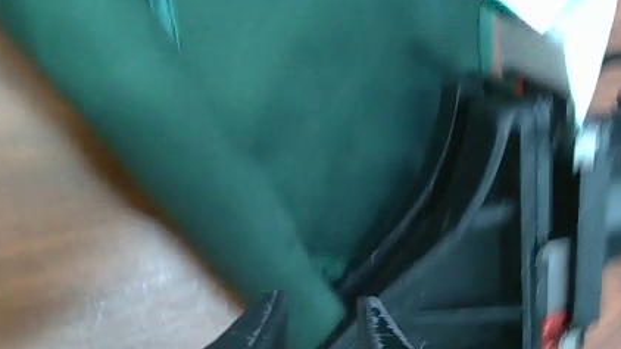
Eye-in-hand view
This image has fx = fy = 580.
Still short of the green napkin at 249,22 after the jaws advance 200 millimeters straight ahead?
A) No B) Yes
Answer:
A)
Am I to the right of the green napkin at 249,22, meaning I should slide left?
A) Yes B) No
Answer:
A)
